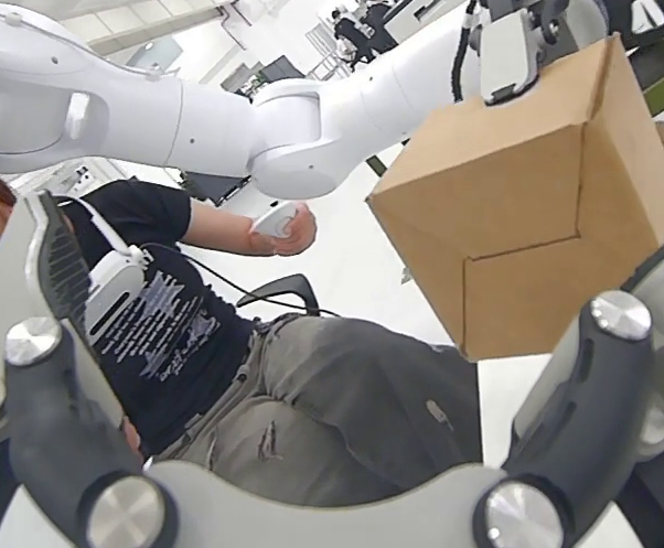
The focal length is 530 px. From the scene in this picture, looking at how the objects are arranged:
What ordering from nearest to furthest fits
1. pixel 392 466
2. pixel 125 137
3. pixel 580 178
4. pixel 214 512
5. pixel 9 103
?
pixel 214 512, pixel 580 178, pixel 9 103, pixel 125 137, pixel 392 466

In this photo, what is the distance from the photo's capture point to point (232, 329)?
0.953m

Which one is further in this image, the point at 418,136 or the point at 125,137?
the point at 125,137

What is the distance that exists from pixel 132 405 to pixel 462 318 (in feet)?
2.527

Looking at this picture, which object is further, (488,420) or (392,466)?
(392,466)

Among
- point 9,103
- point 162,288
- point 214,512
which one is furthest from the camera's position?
point 162,288

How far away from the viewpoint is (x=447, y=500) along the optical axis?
67mm

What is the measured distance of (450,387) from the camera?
0.703 metres

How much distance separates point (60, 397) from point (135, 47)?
623.1cm

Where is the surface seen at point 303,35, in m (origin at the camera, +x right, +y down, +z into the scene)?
(-0.379, -2.513, 5.338)

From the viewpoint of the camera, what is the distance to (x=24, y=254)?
0.328 ft

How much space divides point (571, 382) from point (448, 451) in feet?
2.175

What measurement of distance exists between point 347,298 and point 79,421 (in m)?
2.594

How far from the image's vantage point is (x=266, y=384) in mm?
891

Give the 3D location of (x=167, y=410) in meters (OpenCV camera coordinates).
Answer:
(-0.267, 0.212, 0.889)

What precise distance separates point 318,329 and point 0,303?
29.28 inches

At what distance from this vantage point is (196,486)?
69 millimetres

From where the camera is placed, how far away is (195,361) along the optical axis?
90.5 centimetres

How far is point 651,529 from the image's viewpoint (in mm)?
82

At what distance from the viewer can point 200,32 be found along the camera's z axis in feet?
17.674

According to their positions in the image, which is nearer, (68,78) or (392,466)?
(68,78)

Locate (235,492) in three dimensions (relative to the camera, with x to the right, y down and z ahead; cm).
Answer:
(-1.2, 2.6, 6.8)

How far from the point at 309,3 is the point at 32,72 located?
5645mm
